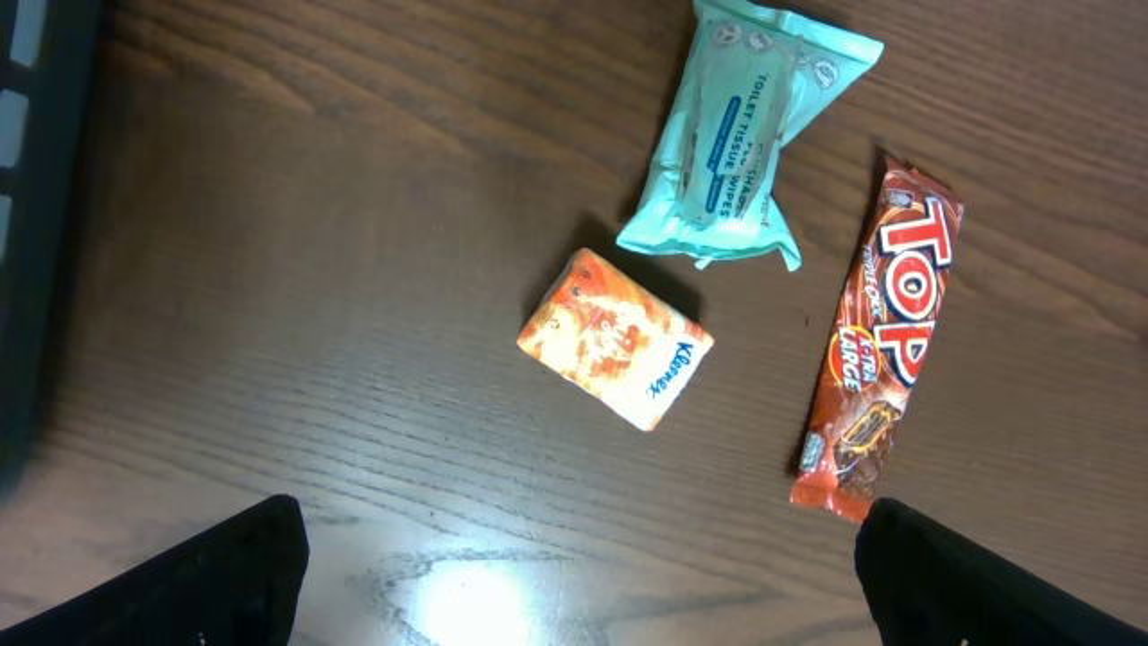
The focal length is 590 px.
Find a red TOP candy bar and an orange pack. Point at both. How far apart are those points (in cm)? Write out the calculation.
Red TOP candy bar: at (899, 277), depth ~ 28.3 cm
Orange pack: at (607, 334), depth ~ 25.6 cm
Difference across the image ~ 14.7 cm
Depth difference = 28.3 - 25.6 = 2.7 cm
Distance = sqrt(difference across the image**2 + depth difference**2) = sqrt(14.7**2 + 2.7**2) = 14.9 cm
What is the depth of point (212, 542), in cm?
7.8
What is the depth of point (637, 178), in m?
0.282
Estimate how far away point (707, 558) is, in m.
0.305
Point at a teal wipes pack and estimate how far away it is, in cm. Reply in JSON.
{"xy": [775, 63], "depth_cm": 24.0}
